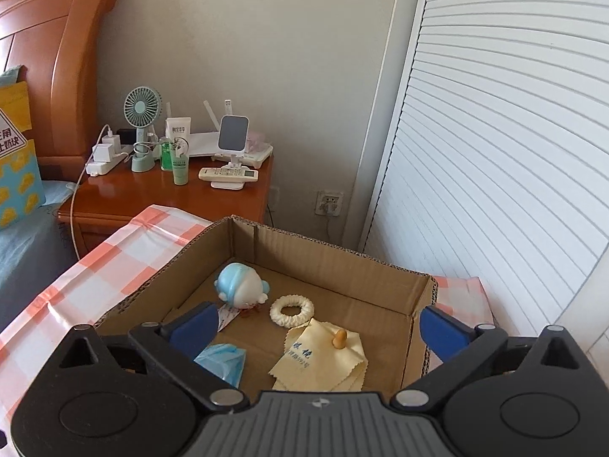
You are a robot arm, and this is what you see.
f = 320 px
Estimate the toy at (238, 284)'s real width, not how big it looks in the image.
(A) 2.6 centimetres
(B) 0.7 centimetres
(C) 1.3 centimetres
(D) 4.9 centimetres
(D) 4.9 centimetres
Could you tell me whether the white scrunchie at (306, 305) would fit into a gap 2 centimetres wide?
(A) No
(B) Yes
(A) No
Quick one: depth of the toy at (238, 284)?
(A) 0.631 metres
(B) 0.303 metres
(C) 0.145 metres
(B) 0.303 metres
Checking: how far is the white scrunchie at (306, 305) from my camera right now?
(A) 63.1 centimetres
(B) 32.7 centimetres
(B) 32.7 centimetres
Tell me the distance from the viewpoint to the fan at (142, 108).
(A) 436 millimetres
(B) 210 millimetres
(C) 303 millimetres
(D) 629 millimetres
(D) 629 millimetres
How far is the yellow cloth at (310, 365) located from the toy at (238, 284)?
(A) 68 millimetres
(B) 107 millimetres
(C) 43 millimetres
(B) 107 millimetres
